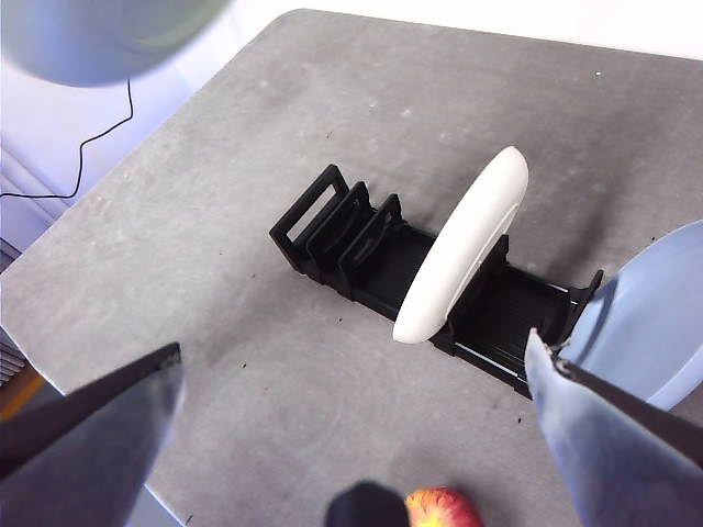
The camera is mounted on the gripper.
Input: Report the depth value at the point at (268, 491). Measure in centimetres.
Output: 47.3 cm.
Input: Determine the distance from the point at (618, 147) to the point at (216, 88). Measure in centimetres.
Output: 68.4 cm.
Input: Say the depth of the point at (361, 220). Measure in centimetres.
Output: 61.3 cm.
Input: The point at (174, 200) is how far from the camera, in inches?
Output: 30.1 in.
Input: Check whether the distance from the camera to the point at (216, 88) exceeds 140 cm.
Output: No.
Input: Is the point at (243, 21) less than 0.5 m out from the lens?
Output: No.
